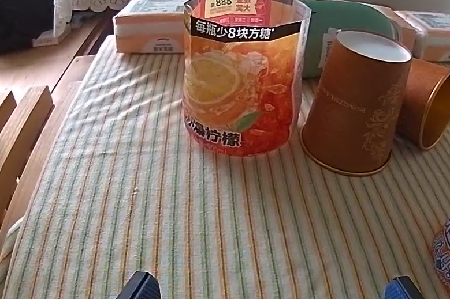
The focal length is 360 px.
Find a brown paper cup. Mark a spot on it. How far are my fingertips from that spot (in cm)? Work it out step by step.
Where the fingertips would meet: at (271, 270), depth ≈ 13.1 cm
Brown paper cup: at (349, 127), depth ≈ 22.3 cm
Forward = object depth - fingertip depth = 22.3 - 13.1 = 9.2 cm
Right of the fingertips ≈ 5.0 cm
Down from the fingertips ≈ -6.8 cm
Total distance = √(forward² + right² + down²) = √(9.2² + 5.0² + (-6.8)²) = 12.5 cm
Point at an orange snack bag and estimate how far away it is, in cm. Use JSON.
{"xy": [243, 38], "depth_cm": 18.0}
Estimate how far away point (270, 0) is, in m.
0.234
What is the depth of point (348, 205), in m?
0.223
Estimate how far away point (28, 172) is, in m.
0.243
